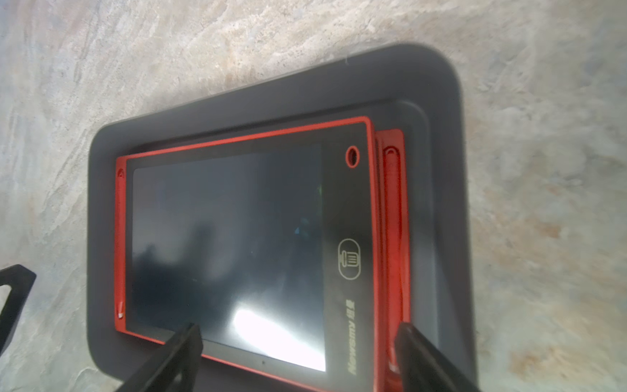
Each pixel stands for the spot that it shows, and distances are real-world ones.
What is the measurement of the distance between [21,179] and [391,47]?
528 mm

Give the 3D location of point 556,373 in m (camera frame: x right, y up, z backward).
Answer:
(0.116, -0.080, -0.122)

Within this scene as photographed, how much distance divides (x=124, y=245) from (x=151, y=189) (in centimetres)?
5.7

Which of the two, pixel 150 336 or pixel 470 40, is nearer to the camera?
pixel 470 40

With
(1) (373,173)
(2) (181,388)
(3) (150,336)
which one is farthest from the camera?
(3) (150,336)

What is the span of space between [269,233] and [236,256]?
0.030m

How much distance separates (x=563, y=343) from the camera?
0.122 metres

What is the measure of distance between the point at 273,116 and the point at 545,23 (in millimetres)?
149

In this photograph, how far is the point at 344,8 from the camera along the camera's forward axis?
16.2cm

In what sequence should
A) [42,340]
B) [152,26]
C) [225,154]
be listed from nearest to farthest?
1. [225,154]
2. [152,26]
3. [42,340]

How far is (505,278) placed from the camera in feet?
0.429

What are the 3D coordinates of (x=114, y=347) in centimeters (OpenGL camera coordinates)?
(-17.5, -12.4, -20.2)

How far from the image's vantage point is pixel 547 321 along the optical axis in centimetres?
12.4

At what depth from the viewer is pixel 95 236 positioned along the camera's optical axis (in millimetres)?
206

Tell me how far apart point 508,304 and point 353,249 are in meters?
0.083

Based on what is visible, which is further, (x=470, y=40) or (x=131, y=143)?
(x=131, y=143)

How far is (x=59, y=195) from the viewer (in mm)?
298

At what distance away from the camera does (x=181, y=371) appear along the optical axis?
0.261 ft

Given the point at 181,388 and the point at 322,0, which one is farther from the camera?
the point at 322,0

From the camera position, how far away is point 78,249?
281 mm

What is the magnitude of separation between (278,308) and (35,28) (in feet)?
1.726

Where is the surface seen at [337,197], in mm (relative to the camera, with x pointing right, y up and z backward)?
(13, -1, -136)

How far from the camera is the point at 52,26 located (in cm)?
31.5
